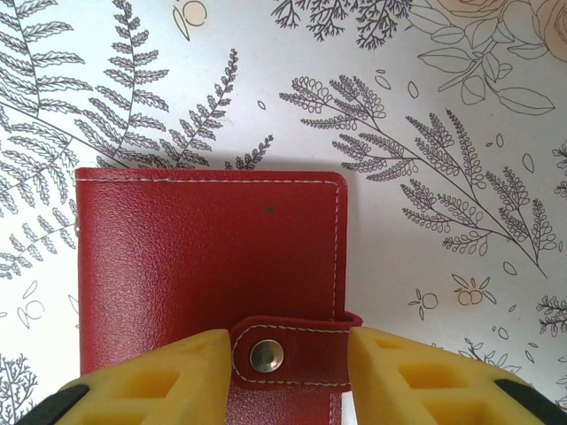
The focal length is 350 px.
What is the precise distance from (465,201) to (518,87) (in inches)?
1.64

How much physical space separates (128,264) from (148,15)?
0.242 feet

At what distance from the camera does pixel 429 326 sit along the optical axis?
0.392 ft

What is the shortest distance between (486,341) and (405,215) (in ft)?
0.18

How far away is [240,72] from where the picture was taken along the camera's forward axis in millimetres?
106

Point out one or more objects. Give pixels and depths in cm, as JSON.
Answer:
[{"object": "metal snap", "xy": [266, 356], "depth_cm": 9.0}]

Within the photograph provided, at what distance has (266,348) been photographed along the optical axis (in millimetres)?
90

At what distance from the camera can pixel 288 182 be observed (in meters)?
0.09

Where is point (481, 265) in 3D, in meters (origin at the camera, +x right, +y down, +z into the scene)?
(0.068, 0.018, 0.119)

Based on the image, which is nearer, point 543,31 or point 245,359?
point 245,359

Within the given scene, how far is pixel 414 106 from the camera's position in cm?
11.2

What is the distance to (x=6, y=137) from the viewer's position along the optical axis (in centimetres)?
10.3

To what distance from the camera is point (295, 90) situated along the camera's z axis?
0.11 metres

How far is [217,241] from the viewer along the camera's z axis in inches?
3.67

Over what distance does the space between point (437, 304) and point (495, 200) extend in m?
0.04

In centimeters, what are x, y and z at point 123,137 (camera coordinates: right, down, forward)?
(-5.0, -2.3, 10.5)

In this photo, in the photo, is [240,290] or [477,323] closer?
[240,290]
